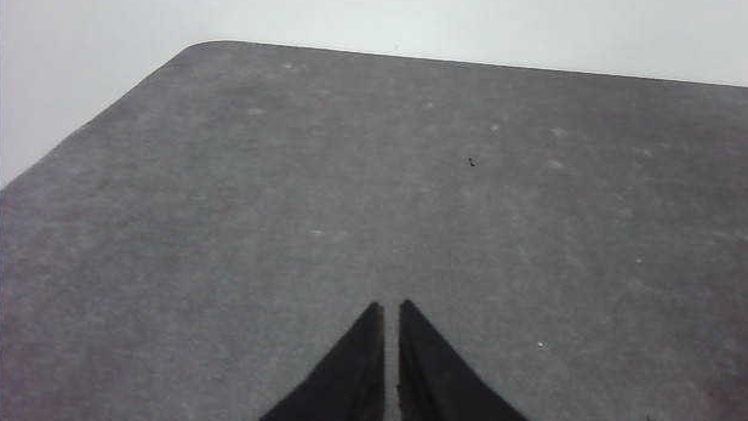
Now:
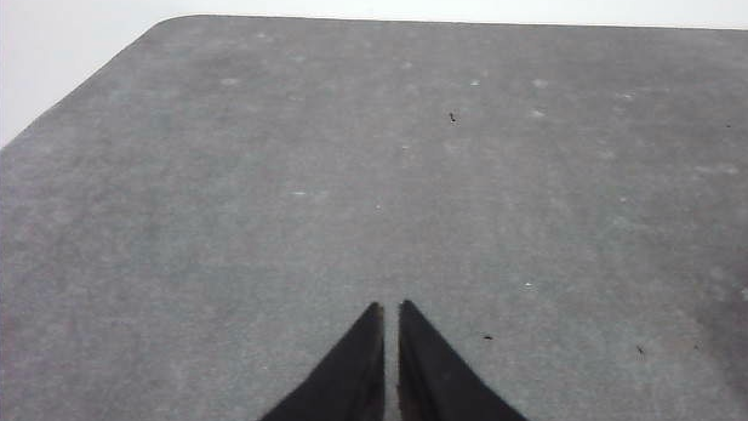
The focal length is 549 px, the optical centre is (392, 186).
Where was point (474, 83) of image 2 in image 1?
[494, 127]
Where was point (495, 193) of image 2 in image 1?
[510, 245]
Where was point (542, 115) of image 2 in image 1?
[561, 166]
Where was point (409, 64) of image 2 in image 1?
[430, 105]
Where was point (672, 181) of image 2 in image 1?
[688, 244]
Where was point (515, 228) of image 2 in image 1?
[530, 284]
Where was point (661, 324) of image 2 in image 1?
[672, 396]
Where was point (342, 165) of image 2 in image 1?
[360, 205]
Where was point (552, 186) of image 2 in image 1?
[568, 241]
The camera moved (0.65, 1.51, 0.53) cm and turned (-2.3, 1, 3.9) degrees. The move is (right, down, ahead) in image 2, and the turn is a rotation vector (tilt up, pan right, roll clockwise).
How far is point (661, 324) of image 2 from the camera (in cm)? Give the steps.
Same point in image 1: (672, 396)
Lens distortion: small
With the camera's turn undone = (672, 396) rotated by (2.3, -1, -3.9) degrees = (669, 351)
Disparity in y = 351 − 324 = 27 px
Pixels from centre = 351 − 186 = 165 px
Depth = (focal length × move down − pixels from centre × move ahead) / disparity = (549 × 1.51 − 165 × 0.53) / 27 = (828.99 − 87.45) / 27 = 741.54 / 27 = 27.5 cm
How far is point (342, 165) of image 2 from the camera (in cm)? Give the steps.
Same point in image 1: (360, 205)
Lens distortion: small
With the camera's turn undone = (360, 205) rotated by (2.3, -1, -3.9) degrees = (351, 185)
Disparity in y = 185 − 165 = 20 px
Pixels from centre = 185 − 186 = -1 px
Depth = (focal length × move down − pixels from centre × move ahead) / disparity = (549 × 1.51 − (-1) × 0.53) / 20 = (828.99 − (-0.53)) / 20 = 829.52 / 20 = 41.5 cm
